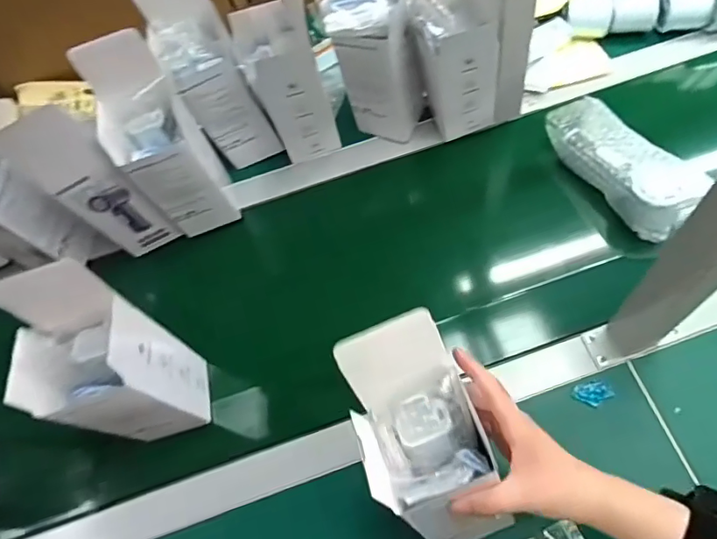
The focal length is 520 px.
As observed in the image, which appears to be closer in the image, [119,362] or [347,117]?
[119,362]

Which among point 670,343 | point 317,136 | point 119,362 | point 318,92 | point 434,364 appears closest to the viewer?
point 434,364

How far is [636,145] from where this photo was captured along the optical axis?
571 millimetres

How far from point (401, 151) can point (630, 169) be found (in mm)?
312

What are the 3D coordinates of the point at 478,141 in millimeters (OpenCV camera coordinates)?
(184, -195, 768)

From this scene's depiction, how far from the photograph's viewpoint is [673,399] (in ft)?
1.657

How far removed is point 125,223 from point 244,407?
288mm

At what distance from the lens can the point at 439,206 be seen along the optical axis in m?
0.830

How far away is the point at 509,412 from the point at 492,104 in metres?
0.409

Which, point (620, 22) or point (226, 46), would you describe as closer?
point (226, 46)

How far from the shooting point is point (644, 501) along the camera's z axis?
35.4 cm

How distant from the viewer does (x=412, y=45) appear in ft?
1.939

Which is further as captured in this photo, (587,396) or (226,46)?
(226,46)

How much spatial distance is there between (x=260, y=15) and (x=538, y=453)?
524 millimetres

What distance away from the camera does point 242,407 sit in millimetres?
725

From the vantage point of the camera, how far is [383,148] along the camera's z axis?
732 mm

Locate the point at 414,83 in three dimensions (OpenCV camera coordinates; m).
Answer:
(0.076, -0.248, 0.673)

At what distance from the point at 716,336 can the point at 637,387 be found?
0.096m

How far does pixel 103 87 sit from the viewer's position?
0.527 meters

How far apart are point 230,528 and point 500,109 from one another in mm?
626

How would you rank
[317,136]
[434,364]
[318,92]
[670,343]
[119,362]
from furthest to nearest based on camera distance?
[317,136], [318,92], [670,343], [119,362], [434,364]

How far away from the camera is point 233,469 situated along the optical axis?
72.4 centimetres

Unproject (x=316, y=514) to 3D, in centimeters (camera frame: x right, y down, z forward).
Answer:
(-5.4, 33.0, 72.6)
